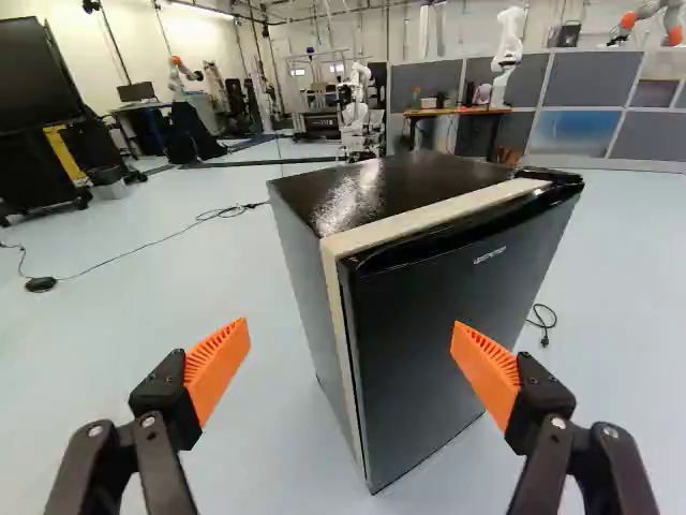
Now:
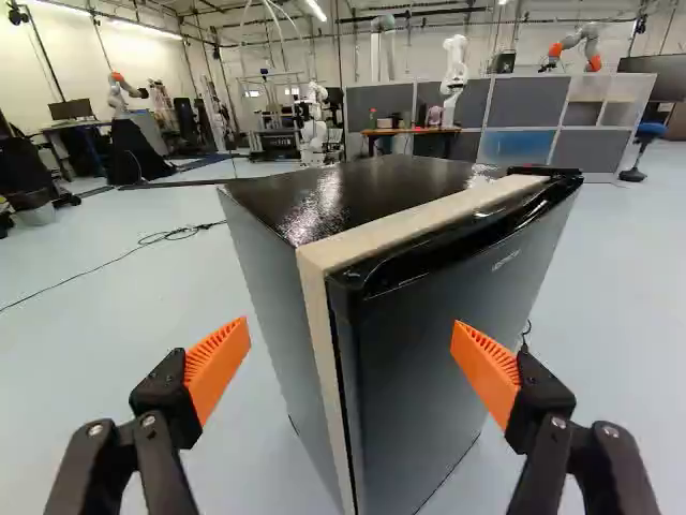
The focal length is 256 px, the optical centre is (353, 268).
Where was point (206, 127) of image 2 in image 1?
[254, 107]
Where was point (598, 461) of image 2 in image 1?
on the gripper
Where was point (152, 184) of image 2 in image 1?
[207, 163]
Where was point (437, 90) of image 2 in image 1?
[489, 67]
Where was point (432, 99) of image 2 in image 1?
[482, 76]
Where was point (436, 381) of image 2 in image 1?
[427, 348]
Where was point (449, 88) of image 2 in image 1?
[500, 65]
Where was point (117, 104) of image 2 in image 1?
[176, 87]
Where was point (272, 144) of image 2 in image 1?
[315, 124]
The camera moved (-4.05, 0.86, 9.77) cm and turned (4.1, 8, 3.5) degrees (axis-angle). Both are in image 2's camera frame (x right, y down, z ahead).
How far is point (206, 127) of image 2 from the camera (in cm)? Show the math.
Match in image 1: (254, 107)
Lens distortion: small
Without the rotation = (254, 107) rotated by (-4.1, -8, -3.5) degrees = (206, 129)
Disparity in y = 129 − 127 = 2 px, too small to triangulate
Estimated depth ≈ 721.6 cm
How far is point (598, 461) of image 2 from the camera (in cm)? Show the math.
Match in image 1: it moves with the camera, so can't triangulate
Estimated depth ≈ 9.3 cm
